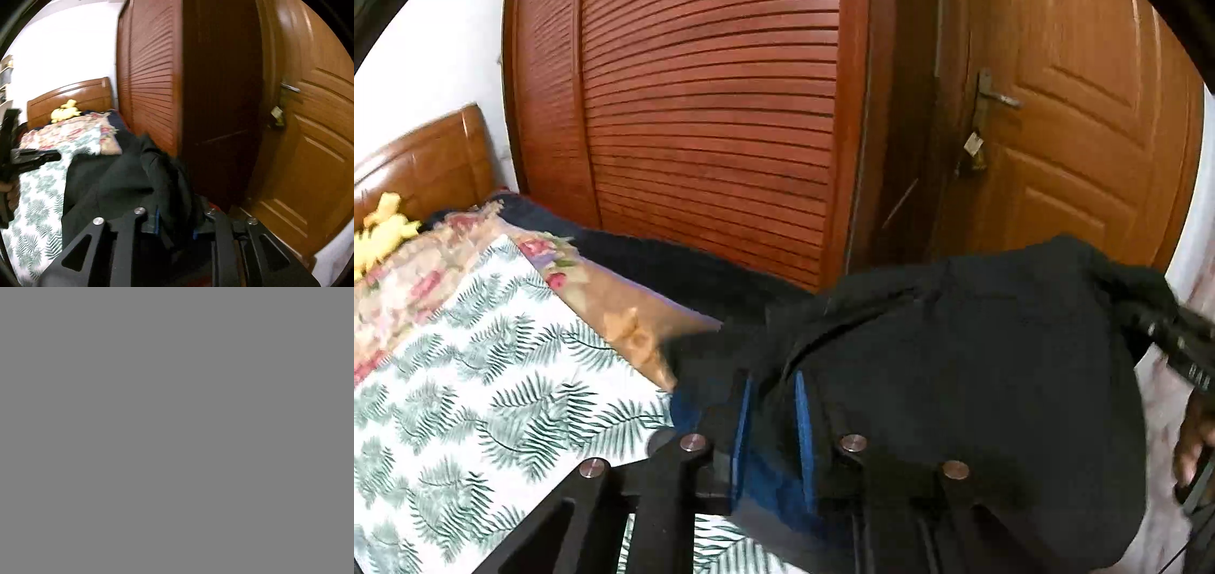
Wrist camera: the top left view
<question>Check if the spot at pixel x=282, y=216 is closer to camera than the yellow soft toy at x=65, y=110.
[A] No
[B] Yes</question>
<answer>B</answer>
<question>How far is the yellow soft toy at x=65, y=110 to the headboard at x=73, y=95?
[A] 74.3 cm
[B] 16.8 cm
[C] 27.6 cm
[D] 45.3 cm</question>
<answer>C</answer>
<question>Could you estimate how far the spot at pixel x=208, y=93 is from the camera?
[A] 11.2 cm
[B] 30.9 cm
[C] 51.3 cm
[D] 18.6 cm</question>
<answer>C</answer>
